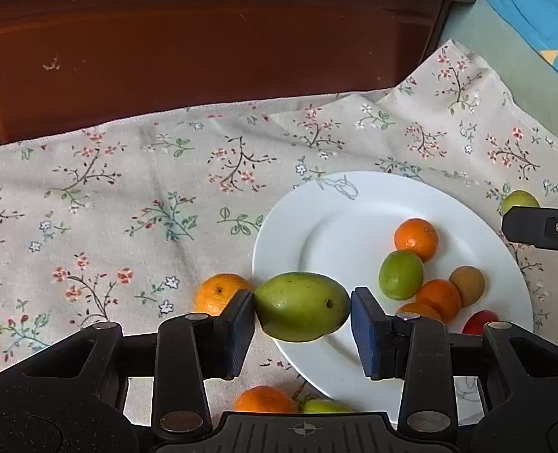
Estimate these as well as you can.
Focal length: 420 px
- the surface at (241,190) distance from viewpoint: 32.0 centimeters
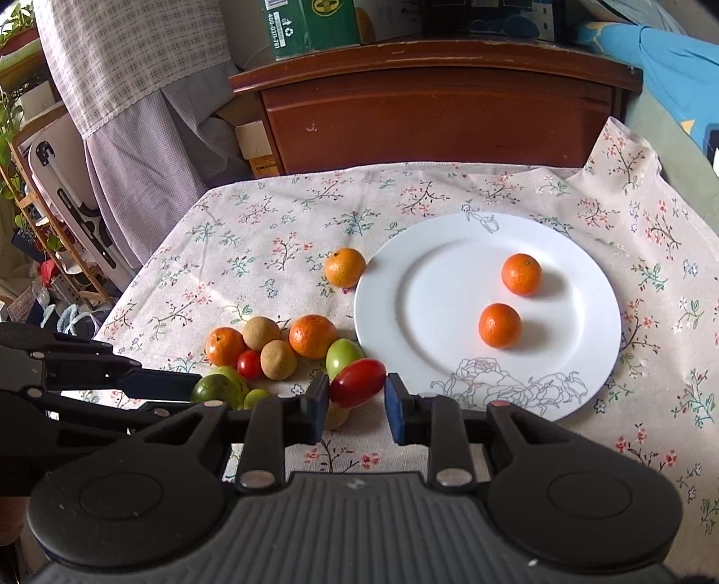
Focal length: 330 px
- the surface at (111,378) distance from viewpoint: 14.9 centimeters
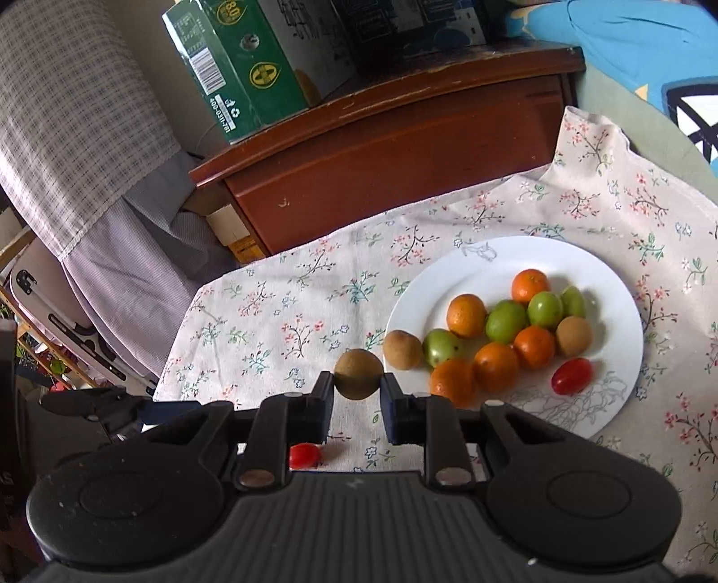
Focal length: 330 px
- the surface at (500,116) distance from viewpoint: 30.5 centimeters
